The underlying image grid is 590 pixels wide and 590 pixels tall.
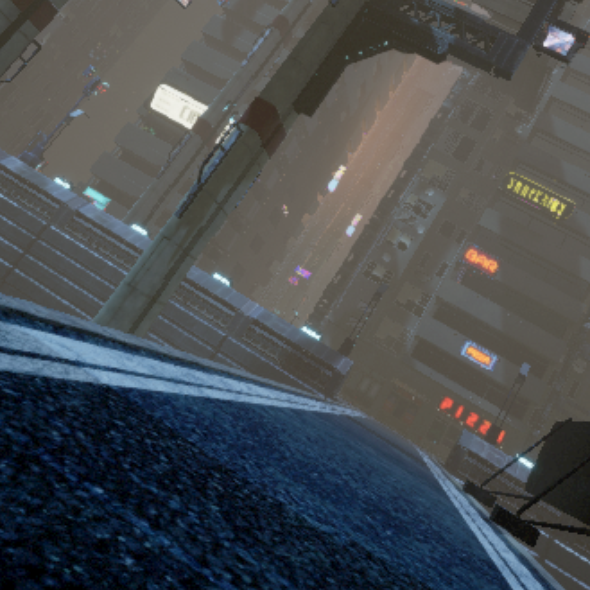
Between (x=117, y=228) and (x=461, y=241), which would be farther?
(x=461, y=241)

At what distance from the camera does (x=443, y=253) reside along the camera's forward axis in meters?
42.0

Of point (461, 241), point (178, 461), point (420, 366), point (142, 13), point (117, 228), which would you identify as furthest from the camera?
point (142, 13)

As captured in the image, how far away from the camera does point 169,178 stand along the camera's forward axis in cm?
3627

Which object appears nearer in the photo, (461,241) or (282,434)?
(282,434)

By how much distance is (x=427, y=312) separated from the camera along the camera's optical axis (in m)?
41.3

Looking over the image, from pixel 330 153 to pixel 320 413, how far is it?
1872 inches

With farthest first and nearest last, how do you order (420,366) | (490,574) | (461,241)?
(461,241)
(420,366)
(490,574)

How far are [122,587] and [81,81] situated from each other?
226 ft

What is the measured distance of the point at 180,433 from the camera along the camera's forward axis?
10.4 ft

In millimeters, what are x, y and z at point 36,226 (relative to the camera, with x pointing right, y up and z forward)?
(-13744, 3934, 33550)

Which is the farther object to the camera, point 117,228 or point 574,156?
point 574,156

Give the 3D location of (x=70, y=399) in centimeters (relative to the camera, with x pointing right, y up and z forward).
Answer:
(-90, -41, 262)

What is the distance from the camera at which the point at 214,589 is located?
1.67m

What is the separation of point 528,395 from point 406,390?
8.35m

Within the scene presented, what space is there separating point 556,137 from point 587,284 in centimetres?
1122

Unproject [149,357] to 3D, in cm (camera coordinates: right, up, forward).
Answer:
(-123, -52, 539)

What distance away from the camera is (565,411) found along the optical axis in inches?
1437

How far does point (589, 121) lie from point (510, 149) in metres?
6.23

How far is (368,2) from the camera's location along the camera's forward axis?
19.9 metres

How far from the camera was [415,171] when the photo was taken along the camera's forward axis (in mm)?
44152

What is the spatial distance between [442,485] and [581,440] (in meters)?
3.65

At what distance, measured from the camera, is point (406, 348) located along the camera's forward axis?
1617 inches
